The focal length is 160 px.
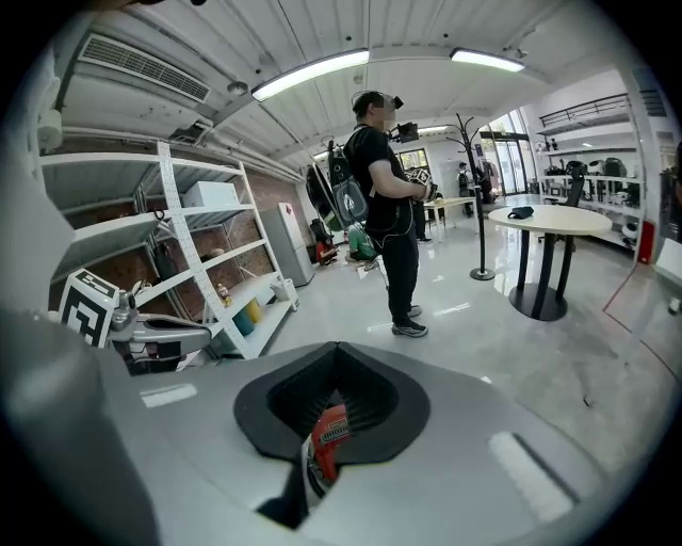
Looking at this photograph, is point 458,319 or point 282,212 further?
point 282,212

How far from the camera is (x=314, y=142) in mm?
2754

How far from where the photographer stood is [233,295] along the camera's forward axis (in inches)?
55.30

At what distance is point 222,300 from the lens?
1.134 metres

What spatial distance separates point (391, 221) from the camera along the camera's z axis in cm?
77.1

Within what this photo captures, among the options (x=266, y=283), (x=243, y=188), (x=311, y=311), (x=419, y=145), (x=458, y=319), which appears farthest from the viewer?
(x=419, y=145)

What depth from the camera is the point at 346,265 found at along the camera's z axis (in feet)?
10.390

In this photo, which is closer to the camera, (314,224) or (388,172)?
(388,172)

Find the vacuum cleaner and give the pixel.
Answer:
(328,433)

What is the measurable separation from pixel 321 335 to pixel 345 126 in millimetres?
3671

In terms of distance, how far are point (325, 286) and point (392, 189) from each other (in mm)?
2048

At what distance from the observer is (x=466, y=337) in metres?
0.920

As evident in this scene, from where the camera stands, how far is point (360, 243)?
2432mm

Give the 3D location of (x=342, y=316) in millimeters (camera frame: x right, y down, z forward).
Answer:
(-7, 487, 1659)

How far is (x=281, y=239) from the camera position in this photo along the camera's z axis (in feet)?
8.205

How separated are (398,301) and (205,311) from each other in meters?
1.377

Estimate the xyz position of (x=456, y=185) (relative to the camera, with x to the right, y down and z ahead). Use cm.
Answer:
(326.8, -245.9, 375.5)

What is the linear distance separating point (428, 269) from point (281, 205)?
2.415 m
